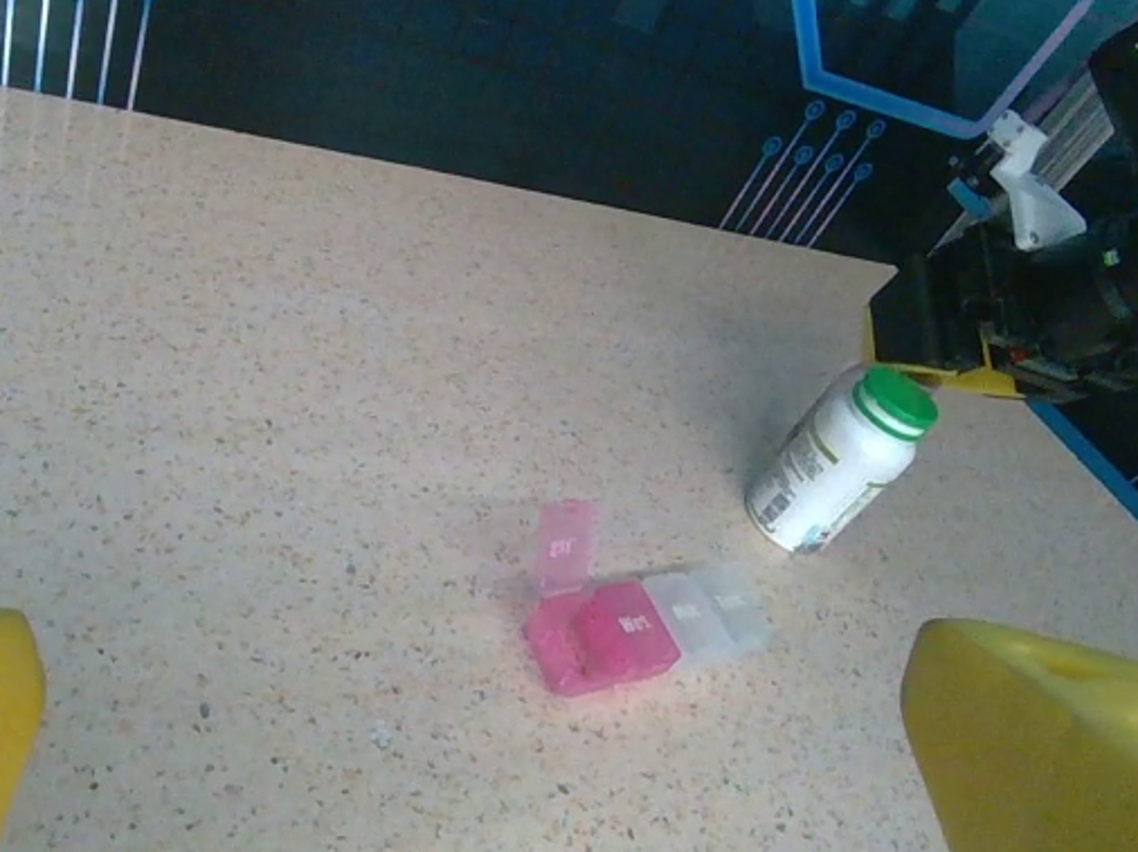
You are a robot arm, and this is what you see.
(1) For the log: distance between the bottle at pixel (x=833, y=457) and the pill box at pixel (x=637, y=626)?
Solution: The distance separating the bottle at pixel (x=833, y=457) and the pill box at pixel (x=637, y=626) is roughly 15.1 cm.
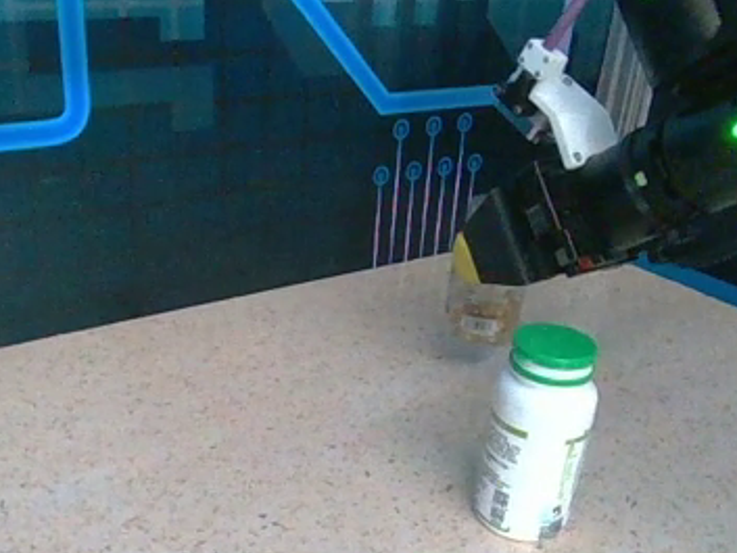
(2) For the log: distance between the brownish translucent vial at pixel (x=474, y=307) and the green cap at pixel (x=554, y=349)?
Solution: The distance separating the brownish translucent vial at pixel (x=474, y=307) and the green cap at pixel (x=554, y=349) is roughly 18.3 cm.
